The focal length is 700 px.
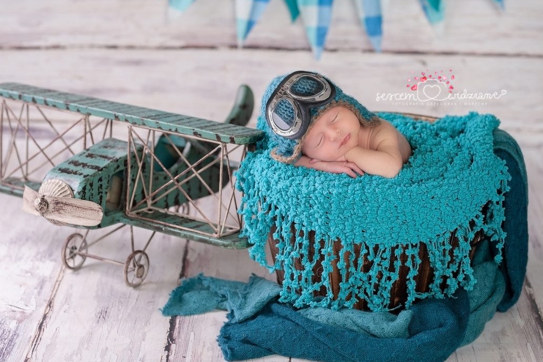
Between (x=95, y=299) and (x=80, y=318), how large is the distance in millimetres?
76

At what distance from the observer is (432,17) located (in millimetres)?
2224

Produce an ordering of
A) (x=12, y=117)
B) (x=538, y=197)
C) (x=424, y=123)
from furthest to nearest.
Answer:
1. (x=12, y=117)
2. (x=538, y=197)
3. (x=424, y=123)

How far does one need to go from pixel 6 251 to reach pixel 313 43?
1.11 meters

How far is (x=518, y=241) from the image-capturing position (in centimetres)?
162

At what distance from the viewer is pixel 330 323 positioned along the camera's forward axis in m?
1.50

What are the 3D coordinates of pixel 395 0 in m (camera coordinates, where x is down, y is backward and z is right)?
(-0.58, -2.24, 0.40)

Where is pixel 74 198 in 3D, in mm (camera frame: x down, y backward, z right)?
(38, -1539, -430)

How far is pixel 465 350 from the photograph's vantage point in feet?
4.90

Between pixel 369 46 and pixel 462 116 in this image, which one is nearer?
pixel 462 116

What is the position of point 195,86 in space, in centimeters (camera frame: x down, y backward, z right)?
(-33, -244, -26)

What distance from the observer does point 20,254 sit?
6.13ft

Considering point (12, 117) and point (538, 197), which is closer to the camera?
point (538, 197)

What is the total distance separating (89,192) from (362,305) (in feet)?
2.17

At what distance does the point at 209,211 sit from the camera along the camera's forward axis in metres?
2.12

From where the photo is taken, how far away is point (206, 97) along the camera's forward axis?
2460 millimetres

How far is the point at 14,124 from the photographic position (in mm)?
2623

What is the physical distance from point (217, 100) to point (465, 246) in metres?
1.20

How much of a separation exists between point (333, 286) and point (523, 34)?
1.22 meters

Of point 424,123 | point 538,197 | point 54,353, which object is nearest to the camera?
point 54,353

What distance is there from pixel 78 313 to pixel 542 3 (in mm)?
1681

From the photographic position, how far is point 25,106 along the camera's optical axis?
2.58m
